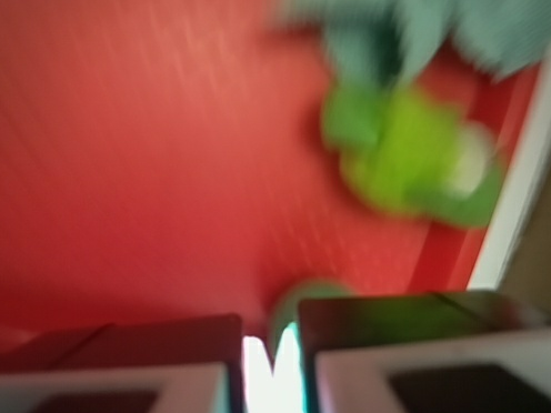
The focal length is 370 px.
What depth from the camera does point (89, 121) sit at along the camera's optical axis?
120 mm

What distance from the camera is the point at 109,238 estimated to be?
0.425 ft

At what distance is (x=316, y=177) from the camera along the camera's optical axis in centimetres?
14.5

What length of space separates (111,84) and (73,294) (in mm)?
75

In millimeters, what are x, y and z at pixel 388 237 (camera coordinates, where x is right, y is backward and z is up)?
(49, -159, -13)

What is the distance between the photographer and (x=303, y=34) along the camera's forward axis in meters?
0.131

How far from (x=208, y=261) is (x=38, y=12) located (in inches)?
3.95

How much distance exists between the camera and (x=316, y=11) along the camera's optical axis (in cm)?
10.9

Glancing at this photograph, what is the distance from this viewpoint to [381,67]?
0.132 meters

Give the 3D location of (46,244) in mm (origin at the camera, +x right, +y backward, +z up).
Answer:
(-80, -124, -13)

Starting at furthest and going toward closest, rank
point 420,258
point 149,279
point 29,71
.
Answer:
point 420,258 → point 149,279 → point 29,71

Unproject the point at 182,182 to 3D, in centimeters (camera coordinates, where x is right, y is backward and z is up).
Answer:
(-3.3, -13.2, 0.9)

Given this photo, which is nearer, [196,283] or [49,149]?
[49,149]

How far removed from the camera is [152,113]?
12.5cm

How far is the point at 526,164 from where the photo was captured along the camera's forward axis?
170 mm

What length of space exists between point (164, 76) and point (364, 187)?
3.02 inches

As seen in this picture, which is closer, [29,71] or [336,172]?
[29,71]

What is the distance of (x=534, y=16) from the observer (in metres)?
0.126

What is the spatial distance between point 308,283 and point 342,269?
0.017 m

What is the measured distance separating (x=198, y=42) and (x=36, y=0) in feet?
0.170

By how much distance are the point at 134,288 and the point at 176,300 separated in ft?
0.053

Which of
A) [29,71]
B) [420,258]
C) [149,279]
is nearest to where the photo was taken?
[29,71]

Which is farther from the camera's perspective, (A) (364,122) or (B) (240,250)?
(B) (240,250)
